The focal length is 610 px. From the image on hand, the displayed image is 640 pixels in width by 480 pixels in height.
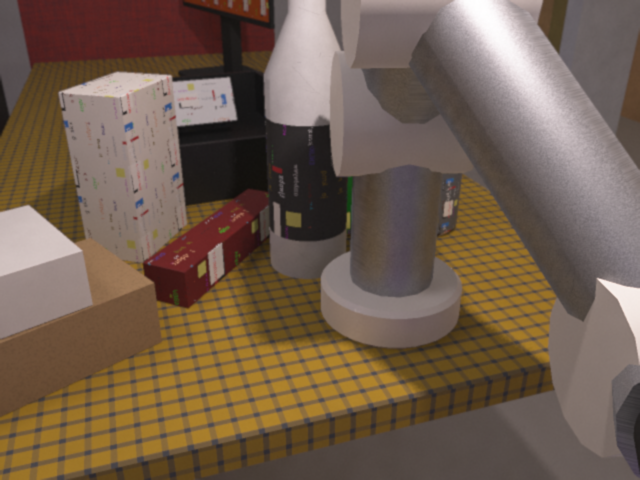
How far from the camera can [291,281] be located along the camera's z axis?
1.908 ft

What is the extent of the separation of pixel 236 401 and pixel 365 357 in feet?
0.352

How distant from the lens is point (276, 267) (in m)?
0.599

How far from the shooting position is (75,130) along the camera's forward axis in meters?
0.565

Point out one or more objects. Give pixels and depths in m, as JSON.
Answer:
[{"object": "monitor", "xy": [232, 29], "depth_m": 1.342}]

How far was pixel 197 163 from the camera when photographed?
727 mm

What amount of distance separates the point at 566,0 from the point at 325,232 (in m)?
4.149

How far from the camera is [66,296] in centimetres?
42.2

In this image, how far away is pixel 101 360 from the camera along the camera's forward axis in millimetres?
458

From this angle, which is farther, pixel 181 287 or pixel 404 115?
pixel 181 287

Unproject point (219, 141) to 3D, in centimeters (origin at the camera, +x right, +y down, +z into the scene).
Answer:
(-12.0, -11.8, 72.9)

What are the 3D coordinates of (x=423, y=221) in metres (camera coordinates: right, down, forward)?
(0.079, -0.014, 0.466)

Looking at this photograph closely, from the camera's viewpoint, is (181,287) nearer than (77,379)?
No

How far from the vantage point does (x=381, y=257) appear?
1.564ft

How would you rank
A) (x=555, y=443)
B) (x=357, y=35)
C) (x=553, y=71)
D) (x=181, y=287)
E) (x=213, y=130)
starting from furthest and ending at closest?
(x=555, y=443) → (x=213, y=130) → (x=181, y=287) → (x=357, y=35) → (x=553, y=71)

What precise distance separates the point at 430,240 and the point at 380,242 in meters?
0.042

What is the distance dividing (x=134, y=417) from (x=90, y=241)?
7.11 inches

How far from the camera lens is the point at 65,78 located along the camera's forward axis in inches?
55.41
